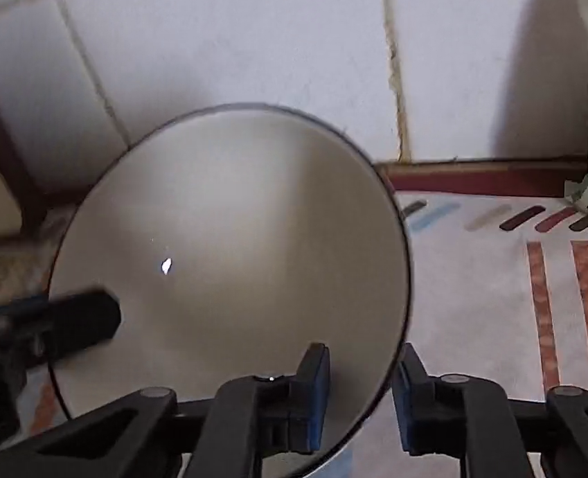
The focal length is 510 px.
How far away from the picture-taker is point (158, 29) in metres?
0.221

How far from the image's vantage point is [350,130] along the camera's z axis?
0.816 feet

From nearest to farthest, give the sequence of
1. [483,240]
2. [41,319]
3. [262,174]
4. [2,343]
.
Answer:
[2,343] < [41,319] < [262,174] < [483,240]

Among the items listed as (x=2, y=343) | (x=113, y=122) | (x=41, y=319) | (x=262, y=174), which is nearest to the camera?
(x=2, y=343)

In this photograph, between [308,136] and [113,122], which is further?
[113,122]

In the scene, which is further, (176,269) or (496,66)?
(496,66)

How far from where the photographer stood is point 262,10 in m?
0.207

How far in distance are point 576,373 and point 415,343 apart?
6.1cm

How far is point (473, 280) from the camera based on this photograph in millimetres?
195

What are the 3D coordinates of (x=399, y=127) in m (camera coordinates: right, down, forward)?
(0.050, -0.054, 0.242)

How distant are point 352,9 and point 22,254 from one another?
0.228 m

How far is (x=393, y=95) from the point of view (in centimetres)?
22.9

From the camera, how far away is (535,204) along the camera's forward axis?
8.40 inches

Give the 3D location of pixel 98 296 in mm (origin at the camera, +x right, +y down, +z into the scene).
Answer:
(-66, 19, 163)

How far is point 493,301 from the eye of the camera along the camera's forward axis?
0.186 metres

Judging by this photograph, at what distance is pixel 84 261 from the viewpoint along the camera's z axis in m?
0.173

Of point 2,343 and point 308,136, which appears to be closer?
point 2,343

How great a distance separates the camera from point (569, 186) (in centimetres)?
21.6

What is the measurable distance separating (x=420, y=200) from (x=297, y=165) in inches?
3.89

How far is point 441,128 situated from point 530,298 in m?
0.096

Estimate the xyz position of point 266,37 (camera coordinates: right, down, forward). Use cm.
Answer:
(-1.4, -8.9, 21.8)

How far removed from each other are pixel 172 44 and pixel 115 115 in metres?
0.060

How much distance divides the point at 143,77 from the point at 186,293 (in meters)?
0.129
